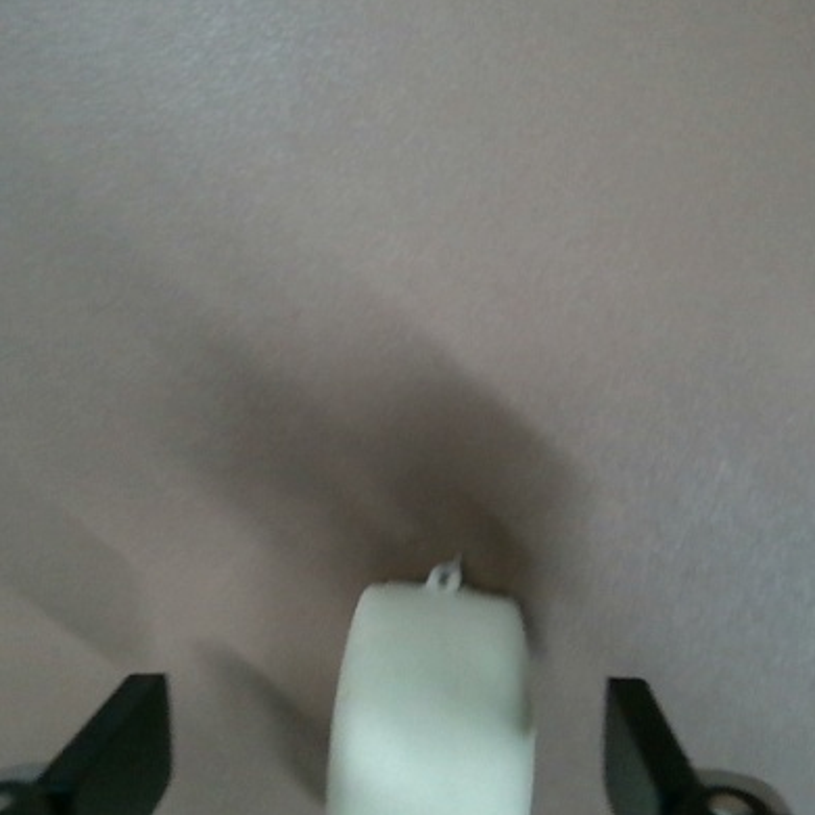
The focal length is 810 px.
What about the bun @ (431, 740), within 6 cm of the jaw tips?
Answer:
yes
